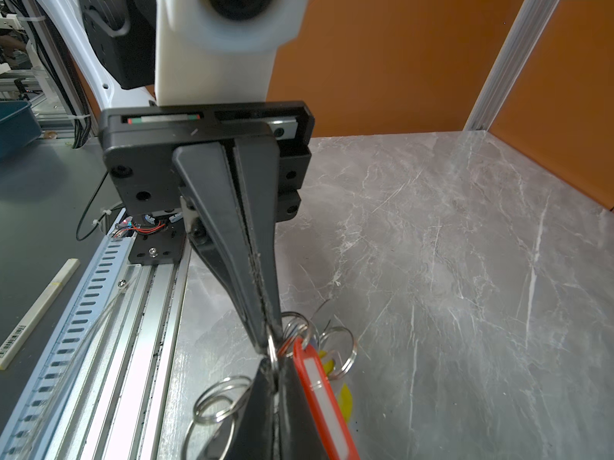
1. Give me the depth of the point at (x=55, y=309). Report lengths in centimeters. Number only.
27.5
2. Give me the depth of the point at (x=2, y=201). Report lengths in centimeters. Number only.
38.3
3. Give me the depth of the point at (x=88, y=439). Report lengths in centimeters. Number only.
20.7
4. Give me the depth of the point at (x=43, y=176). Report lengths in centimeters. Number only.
44.1
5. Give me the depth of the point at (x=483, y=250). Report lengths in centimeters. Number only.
41.6
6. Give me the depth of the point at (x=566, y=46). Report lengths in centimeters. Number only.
57.9
